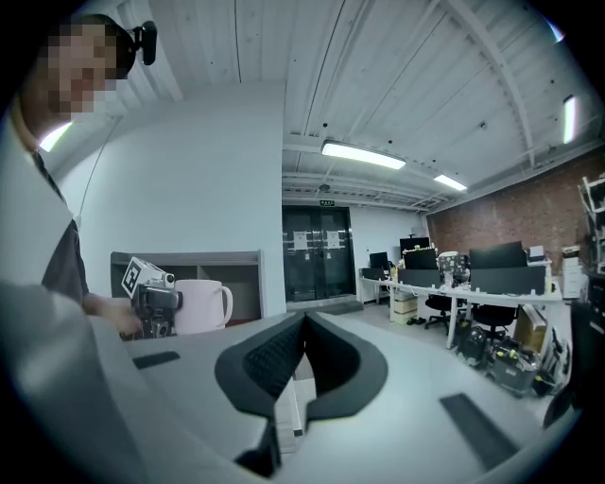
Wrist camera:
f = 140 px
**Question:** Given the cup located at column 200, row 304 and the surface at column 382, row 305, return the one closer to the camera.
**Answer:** the cup located at column 200, row 304

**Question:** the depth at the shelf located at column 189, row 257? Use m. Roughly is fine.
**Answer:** around 0.57 m

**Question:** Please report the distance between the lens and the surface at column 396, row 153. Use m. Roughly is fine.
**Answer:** around 1.91 m

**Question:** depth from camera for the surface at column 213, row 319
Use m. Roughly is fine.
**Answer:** around 0.18 m

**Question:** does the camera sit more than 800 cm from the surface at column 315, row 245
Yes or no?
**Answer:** no

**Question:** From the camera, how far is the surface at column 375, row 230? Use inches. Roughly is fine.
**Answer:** around 153 in

